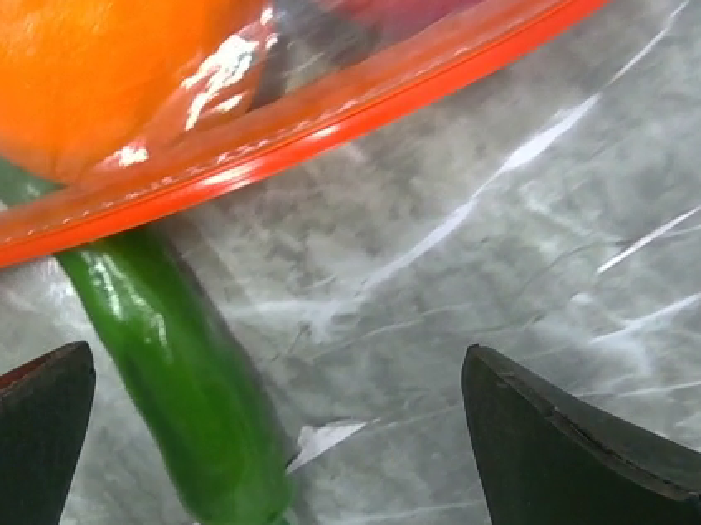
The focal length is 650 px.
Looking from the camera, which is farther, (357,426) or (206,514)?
(357,426)

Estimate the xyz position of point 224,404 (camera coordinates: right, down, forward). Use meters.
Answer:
(-0.033, 0.037, 0.167)

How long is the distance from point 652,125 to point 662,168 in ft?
0.04

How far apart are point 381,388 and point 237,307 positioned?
0.160 ft

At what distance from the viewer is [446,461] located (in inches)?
7.72

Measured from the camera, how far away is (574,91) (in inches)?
7.30

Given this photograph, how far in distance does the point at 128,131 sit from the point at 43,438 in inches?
2.60

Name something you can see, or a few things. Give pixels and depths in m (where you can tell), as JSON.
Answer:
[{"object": "green chilli", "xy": [169, 365], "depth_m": 0.161}, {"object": "zip strip", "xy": [252, 149]}]

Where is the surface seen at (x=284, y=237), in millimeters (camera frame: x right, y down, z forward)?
(-19, -7, 187)

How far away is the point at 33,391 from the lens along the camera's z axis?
0.369 ft

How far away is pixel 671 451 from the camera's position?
3.43 inches

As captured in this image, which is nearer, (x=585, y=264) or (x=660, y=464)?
(x=660, y=464)

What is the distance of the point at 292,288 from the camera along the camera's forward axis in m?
0.19

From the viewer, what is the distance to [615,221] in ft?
0.62

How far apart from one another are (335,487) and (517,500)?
9.3 centimetres

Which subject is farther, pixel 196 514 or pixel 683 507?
pixel 196 514

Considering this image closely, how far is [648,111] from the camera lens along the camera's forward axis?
0.19 m

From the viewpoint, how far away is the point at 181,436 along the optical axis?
0.16 metres
